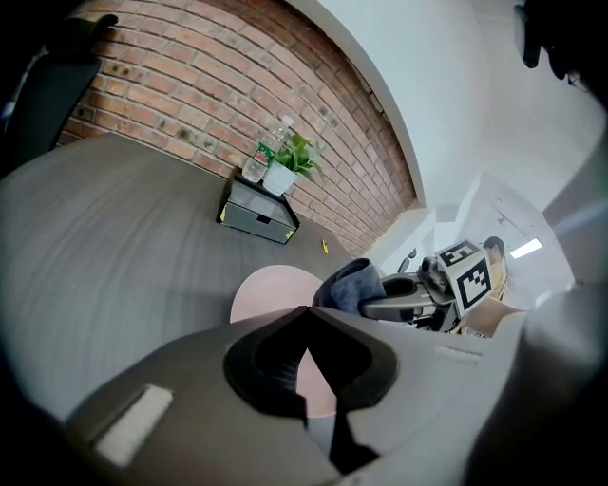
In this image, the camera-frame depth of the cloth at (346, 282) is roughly 179mm.
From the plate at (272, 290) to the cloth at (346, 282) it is 138mm.
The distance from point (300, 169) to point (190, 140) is 410mm.
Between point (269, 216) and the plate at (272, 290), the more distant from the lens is point (269, 216).
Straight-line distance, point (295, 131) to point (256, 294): 582mm.
